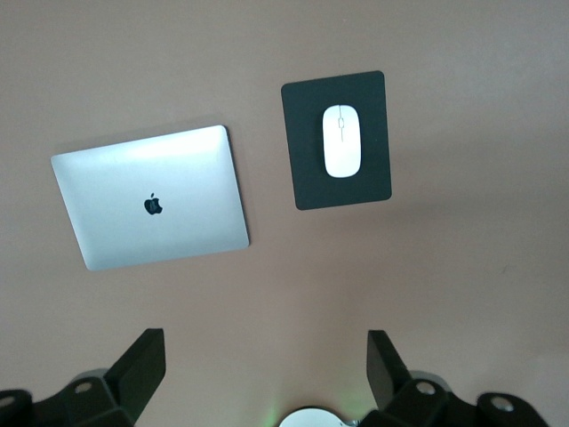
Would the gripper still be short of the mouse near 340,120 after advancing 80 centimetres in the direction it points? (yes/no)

no

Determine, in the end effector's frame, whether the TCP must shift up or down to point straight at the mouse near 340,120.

up

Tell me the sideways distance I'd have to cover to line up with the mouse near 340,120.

9.3 centimetres right

